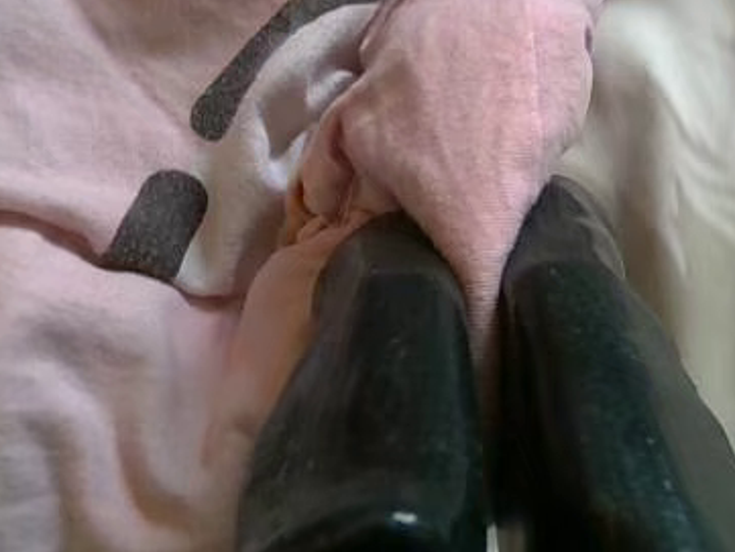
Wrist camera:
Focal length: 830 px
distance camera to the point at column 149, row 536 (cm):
9.7
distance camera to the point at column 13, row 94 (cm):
11.2
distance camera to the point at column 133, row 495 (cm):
9.8
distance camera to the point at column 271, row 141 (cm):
11.4
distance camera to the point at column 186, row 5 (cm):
11.6
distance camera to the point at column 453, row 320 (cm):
6.5
